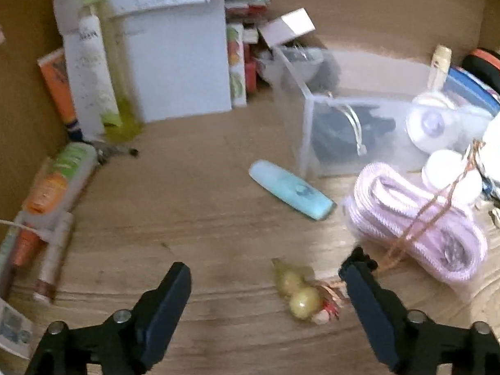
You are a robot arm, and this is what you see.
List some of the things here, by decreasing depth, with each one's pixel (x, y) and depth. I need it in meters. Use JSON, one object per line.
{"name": "small white box", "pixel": [293, 25], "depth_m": 0.278}
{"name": "light blue tube", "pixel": [290, 189], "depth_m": 0.186}
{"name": "white tape roll", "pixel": [433, 125], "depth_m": 0.176}
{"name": "pink rope bundle", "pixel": [383, 207], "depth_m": 0.167}
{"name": "clear plastic box", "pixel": [341, 112], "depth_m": 0.160}
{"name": "small gourd ornament", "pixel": [307, 299], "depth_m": 0.122}

